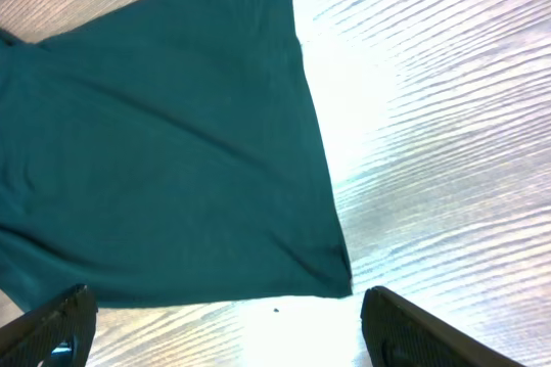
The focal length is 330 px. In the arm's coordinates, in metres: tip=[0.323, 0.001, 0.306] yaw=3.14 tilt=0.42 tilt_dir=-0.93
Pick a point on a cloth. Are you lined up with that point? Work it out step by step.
Cloth: pixel (139, 162)
Where the gripper would land: (298, 187)
Error right in the image ≈ -0.216 m
Error up in the image ≈ 0.028 m
Image right, in the arm's axes = (cos(yaw), sin(yaw)) = (cos(3.14), sin(3.14)) = (-1.000, 0.002)
Image up, in the arm's axes = (-sin(yaw), cos(yaw)) = (-0.002, -1.000)
Move = error right × image right + error up × image up = -0.216 × (-1.000, 0.002) + 0.028 × (-0.002, -1.000) = (0.216, -0.028) m
Target = tip + move = (0.323, 0.001) + (0.216, -0.028) = (0.539, -0.027) m
Distance to move = √(0.216² + (-0.028)²) = 0.218 m
Lined up (within 0.02 m)? 0.218 ≥ 0.02, so no
